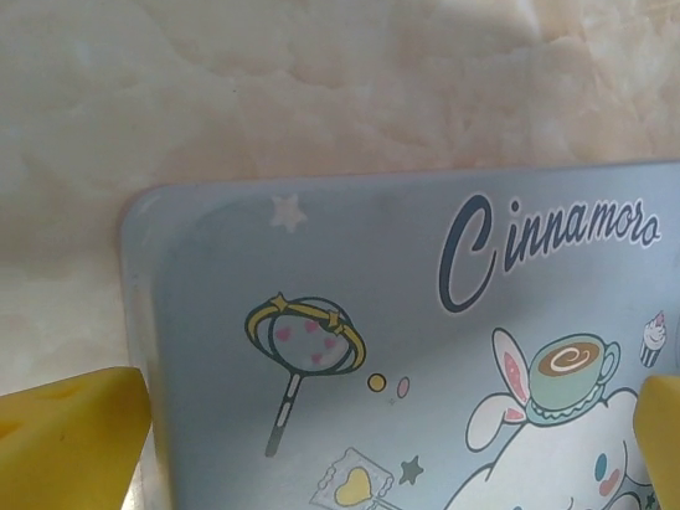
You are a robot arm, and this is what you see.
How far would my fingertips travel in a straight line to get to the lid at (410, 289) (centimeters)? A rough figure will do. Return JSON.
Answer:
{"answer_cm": 2}
